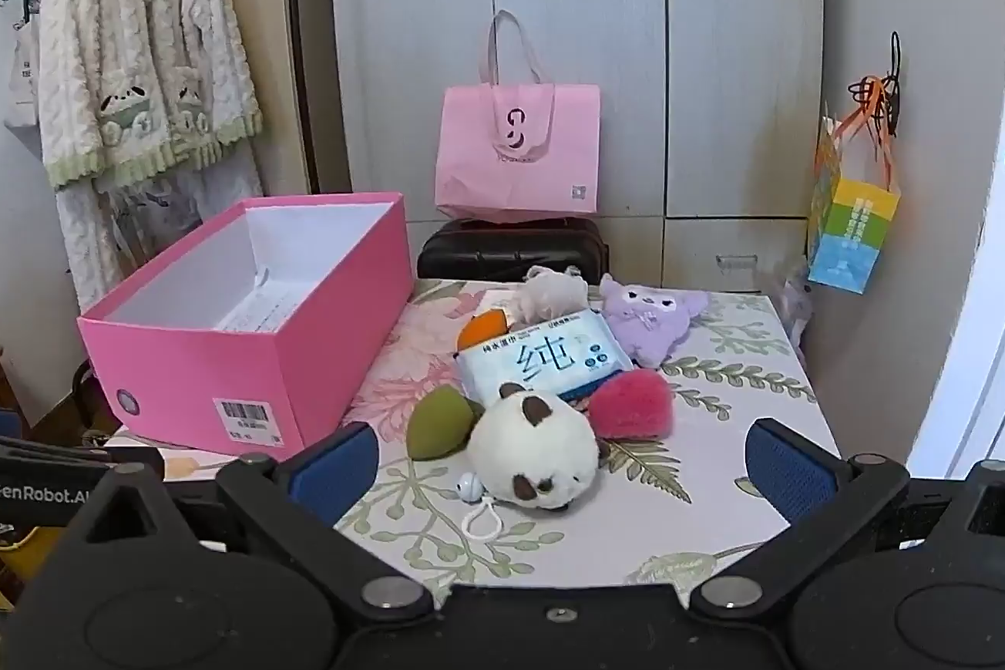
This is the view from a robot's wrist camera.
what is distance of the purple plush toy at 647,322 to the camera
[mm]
Somewhere near 479 millimetres.

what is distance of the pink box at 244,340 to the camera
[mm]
Somewhere near 319 millimetres.

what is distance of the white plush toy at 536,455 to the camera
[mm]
Somewhere near 313 millimetres.

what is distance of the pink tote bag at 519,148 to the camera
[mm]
Somewhere near 1067 millimetres.

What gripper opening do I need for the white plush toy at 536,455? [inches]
It's about 3.0 inches across.

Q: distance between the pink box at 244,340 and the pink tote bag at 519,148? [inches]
It comes to 32.2 inches.

